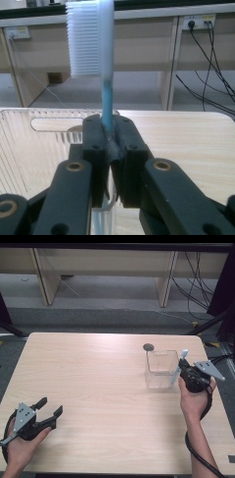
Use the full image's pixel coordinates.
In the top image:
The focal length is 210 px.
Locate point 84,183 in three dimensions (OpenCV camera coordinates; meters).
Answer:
(-0.010, 0.020, 0.062)

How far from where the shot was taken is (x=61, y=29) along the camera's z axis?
4.606 ft

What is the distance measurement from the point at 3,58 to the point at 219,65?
1513mm

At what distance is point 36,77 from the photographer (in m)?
1.855

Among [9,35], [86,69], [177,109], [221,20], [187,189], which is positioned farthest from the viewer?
[177,109]

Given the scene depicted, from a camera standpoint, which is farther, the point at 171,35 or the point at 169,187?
the point at 171,35

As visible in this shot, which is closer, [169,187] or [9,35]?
[169,187]

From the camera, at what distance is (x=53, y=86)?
214.8 cm

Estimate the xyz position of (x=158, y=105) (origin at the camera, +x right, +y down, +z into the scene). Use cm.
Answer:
(32.4, -10.0, 181.5)

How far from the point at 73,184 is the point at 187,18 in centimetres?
146.8

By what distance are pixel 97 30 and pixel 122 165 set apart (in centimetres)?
5.4

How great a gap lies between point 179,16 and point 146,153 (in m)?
1.439

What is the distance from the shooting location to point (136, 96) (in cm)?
195.7

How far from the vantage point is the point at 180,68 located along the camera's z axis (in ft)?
4.919

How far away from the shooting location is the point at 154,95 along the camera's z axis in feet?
6.447

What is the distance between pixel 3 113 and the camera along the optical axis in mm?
180

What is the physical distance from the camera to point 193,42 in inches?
55.06
